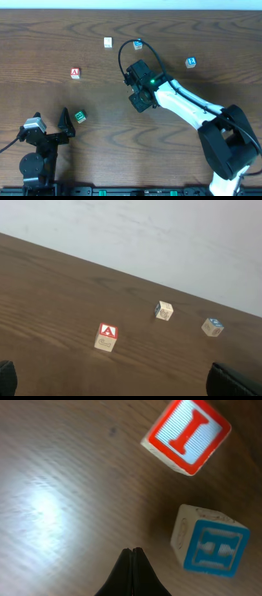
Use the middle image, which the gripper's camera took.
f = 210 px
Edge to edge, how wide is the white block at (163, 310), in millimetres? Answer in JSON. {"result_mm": 36}
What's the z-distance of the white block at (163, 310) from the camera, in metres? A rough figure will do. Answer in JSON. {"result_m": 0.46}
